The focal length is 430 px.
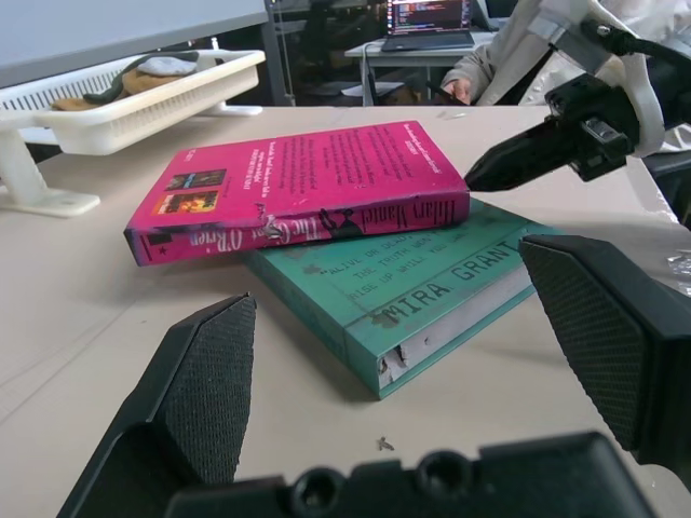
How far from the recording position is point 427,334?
0.22 m

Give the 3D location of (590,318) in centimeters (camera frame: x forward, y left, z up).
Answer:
(7.6, -4.4, -1.1)

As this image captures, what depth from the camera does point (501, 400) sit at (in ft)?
0.70

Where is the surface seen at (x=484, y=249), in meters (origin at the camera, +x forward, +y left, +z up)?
(0.268, -0.087, 0.007)

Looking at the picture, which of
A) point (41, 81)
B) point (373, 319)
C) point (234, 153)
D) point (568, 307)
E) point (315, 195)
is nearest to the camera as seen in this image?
point (568, 307)

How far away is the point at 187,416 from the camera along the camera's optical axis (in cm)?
6.8

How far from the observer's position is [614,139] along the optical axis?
243 millimetres

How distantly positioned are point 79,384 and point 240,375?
0.649ft

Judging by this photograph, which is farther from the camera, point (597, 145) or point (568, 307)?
point (597, 145)

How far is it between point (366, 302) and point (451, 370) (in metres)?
0.06

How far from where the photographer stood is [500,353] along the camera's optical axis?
0.24 meters

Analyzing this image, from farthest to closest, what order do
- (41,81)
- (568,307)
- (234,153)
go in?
1. (41,81)
2. (234,153)
3. (568,307)

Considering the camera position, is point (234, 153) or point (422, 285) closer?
point (422, 285)

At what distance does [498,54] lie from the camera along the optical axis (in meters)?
1.08

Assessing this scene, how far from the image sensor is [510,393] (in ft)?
0.72

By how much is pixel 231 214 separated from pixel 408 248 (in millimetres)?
120

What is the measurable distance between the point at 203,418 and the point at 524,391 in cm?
19.3

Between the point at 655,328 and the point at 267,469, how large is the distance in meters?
0.16

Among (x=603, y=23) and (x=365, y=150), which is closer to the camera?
(x=603, y=23)

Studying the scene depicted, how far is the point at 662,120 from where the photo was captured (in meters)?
0.24

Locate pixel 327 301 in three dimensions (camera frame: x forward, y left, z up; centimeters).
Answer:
(23.3, 1.0, -2.2)

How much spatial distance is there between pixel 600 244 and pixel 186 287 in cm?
27.1

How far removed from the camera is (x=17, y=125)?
15.87 inches
